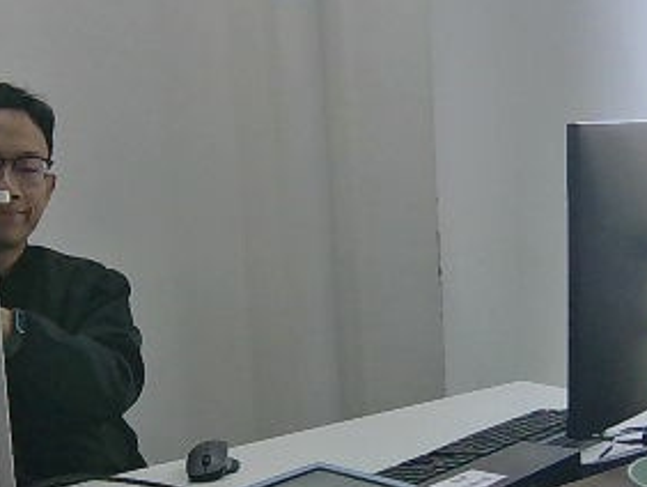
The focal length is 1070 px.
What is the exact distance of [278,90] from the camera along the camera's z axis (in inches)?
110.10

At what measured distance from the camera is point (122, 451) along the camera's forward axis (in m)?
1.629

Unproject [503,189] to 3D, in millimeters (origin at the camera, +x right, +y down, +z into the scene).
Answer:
(452, -135, 2692)

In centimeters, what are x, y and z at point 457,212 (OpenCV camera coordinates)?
(32.3, -7.4, 258.2)

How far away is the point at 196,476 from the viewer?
56.95 inches

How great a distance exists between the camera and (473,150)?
8.585 ft

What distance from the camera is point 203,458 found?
1.466 metres

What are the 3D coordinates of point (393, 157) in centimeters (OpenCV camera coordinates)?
(17.0, -20.9, 260.8)

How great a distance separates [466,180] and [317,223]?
1.350 ft

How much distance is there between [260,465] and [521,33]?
1588 millimetres

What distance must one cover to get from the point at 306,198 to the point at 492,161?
1.582 ft

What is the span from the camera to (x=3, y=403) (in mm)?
680

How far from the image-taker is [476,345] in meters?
2.635

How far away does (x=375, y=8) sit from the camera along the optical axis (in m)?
2.612

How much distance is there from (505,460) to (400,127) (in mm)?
1444

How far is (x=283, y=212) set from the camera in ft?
9.384
